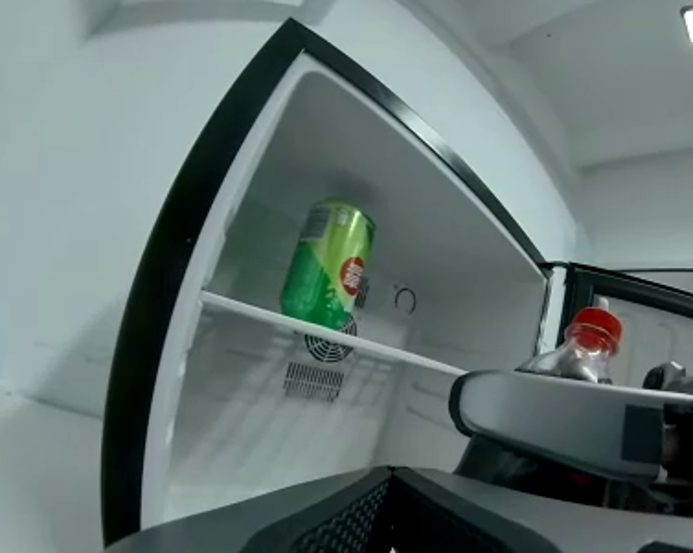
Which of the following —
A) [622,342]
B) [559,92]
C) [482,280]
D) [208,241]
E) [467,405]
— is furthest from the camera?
[559,92]

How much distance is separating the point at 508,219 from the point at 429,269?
0.161m

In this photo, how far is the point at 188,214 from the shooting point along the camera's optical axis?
128mm

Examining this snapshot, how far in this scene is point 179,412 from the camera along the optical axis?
28.0 centimetres

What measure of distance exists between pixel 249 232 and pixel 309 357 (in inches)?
7.08

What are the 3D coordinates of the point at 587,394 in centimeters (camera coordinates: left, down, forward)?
(-7.9, 3.6, 6.5)

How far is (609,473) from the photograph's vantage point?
4.9 centimetres

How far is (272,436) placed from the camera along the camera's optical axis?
0.333m

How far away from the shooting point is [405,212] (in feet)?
0.967

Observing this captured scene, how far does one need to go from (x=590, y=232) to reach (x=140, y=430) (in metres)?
2.990

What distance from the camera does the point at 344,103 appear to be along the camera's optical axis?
0.188 m

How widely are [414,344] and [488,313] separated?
0.141 metres

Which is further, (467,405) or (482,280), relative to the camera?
(482,280)

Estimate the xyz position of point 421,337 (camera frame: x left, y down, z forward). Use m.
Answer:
(-0.127, 0.102, 0.450)

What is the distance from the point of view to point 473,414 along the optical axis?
8.4 cm

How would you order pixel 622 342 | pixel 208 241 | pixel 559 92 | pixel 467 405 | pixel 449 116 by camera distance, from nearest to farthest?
pixel 467 405, pixel 208 241, pixel 622 342, pixel 449 116, pixel 559 92

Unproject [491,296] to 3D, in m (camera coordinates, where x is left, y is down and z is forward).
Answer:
(-0.215, 0.025, 0.376)

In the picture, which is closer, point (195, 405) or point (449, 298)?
point (195, 405)

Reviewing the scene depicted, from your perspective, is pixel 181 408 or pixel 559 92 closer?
pixel 181 408

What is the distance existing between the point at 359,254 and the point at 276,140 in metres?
0.122

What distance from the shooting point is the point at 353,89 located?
0.590ft

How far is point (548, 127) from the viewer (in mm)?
1831

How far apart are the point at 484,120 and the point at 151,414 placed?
1.533m
